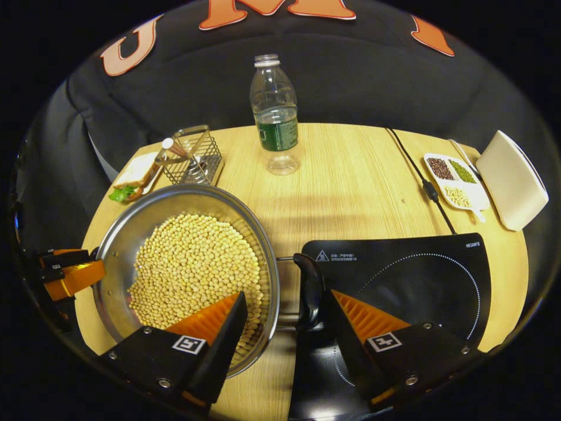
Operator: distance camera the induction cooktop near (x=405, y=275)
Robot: 0.170 m from the camera.
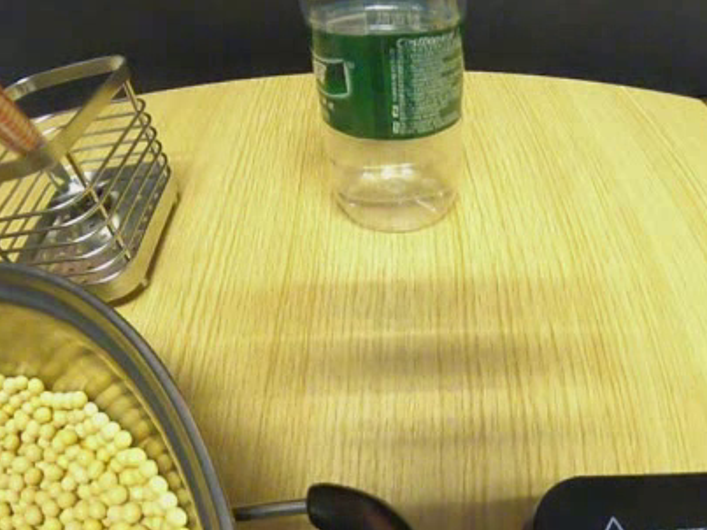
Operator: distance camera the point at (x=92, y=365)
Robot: 0.169 m from the camera.
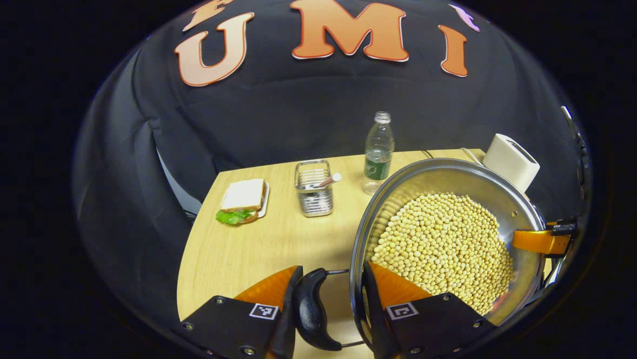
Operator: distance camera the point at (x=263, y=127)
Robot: 0.481 m from the camera.
